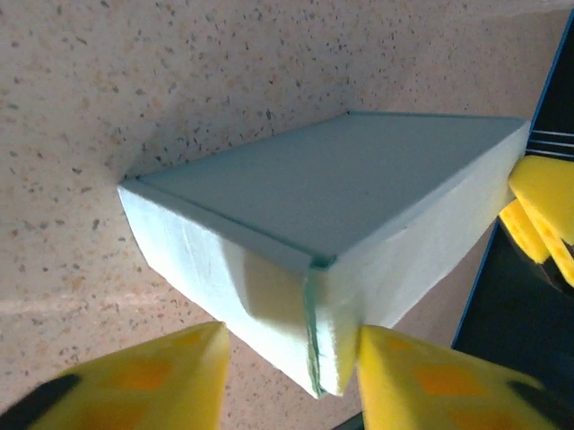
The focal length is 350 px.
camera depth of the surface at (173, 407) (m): 0.06
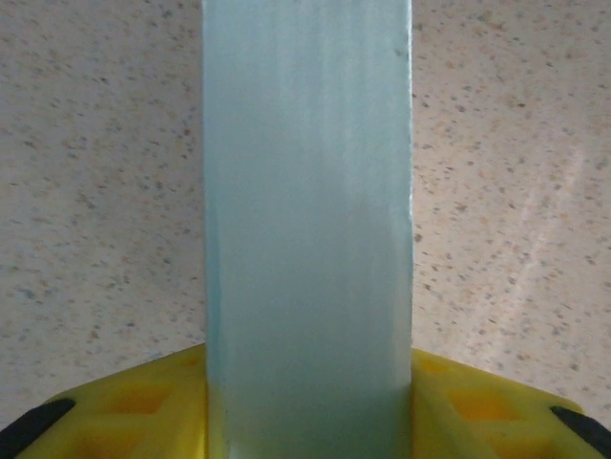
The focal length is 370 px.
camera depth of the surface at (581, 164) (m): 0.17
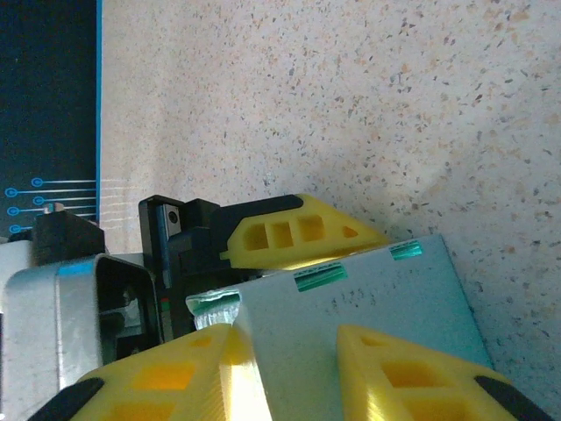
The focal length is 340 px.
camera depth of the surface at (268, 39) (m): 0.22
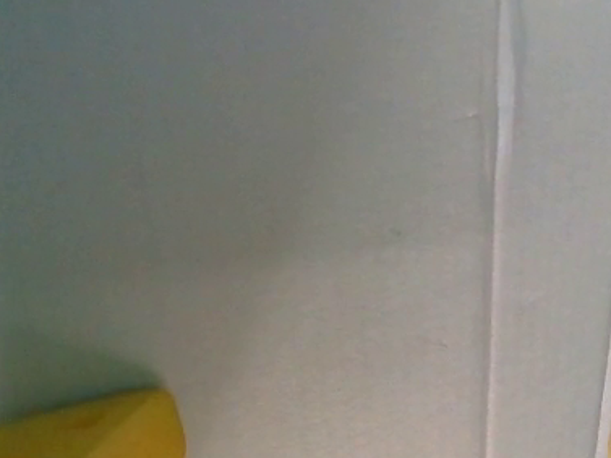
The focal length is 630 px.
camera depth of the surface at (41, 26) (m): 0.07
